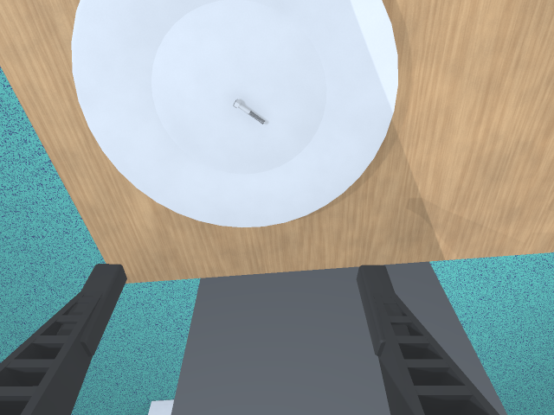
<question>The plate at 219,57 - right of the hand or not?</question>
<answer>No</answer>
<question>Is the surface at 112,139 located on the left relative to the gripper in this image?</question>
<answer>Yes</answer>
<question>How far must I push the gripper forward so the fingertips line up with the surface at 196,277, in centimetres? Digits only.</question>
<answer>19.6</answer>
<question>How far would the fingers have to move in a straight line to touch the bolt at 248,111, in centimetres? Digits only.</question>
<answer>19.1</answer>
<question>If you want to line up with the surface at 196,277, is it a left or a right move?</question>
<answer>left</answer>
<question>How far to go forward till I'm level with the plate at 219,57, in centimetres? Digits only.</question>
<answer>19.6</answer>
